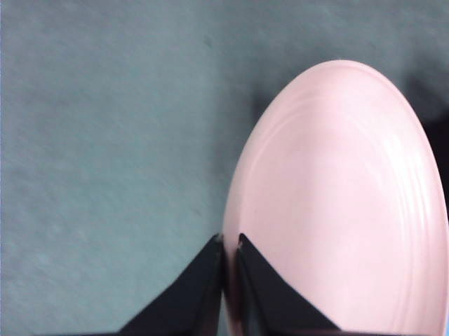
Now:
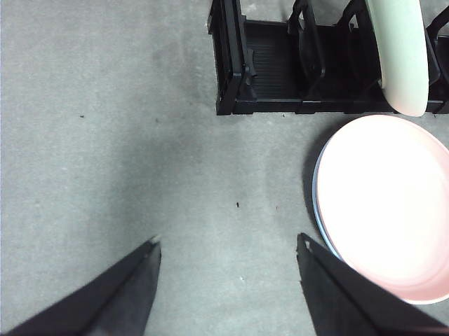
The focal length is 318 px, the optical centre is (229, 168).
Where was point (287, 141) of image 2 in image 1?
hidden
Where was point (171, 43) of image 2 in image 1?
hidden
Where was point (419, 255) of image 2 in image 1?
out of view
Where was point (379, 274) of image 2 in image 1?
out of view
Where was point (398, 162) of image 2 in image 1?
out of view
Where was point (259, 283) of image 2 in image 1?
out of view
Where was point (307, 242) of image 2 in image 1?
on the gripper
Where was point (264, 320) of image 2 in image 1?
out of view
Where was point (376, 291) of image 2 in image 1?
on the gripper
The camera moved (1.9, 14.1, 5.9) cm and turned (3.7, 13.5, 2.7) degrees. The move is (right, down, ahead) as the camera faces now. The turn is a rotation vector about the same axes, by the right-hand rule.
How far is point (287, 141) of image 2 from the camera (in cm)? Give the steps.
Same point in image 1: hidden, so can't triangulate
Depth by eye ≈ 36.6 cm
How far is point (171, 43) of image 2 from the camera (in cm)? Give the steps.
Same point in image 1: hidden, so can't triangulate
Depth by eye ≈ 36.9 cm
